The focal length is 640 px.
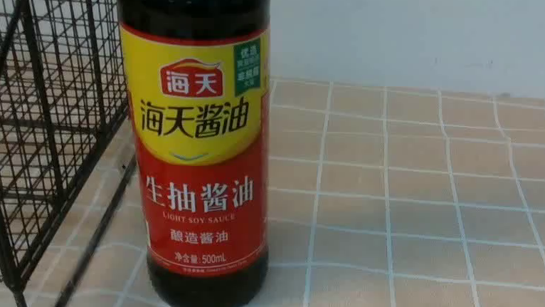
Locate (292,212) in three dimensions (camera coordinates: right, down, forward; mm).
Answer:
(13, 40, 437)

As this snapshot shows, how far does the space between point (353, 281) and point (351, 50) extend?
0.859ft

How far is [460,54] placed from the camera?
0.570m

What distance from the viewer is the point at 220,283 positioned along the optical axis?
34.5 centimetres

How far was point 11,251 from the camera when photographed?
0.981 feet

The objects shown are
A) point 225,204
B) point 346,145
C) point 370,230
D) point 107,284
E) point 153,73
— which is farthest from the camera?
point 346,145

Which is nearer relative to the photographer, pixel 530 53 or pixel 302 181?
pixel 302 181

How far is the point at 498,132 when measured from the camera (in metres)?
0.533

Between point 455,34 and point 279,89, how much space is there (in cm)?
16.1

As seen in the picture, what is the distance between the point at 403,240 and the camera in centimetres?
41.6

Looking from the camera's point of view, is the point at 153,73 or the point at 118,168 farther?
the point at 118,168

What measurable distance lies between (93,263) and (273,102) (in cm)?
23.2

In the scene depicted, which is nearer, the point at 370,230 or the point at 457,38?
the point at 370,230

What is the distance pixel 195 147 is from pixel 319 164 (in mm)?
205

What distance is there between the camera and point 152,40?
0.881ft

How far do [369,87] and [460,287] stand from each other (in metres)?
0.255

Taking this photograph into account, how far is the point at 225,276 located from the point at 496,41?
0.349m

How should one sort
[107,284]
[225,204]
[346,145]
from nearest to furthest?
1. [225,204]
2. [107,284]
3. [346,145]

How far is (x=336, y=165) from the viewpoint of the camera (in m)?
0.486

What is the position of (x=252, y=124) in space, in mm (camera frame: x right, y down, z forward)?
(-9, -13, 303)

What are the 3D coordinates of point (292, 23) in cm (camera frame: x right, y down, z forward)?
(1.8, -11.4, 57.6)

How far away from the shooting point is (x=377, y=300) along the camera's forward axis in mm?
370

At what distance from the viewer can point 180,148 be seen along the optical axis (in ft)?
0.970
